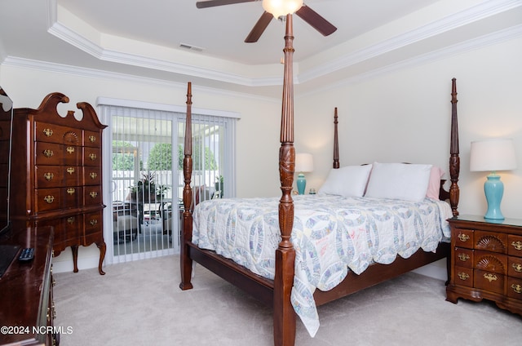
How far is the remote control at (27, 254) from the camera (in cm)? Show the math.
Edges: (18, 256), (34, 256)
True size across the view: about 7.0 cm
Apparent size = 34 - 18 = 16 px
Focal length: about 300 px
Distance = focal length * true size / apparent size = 300 * 7.0 / 16 = 131.2 cm
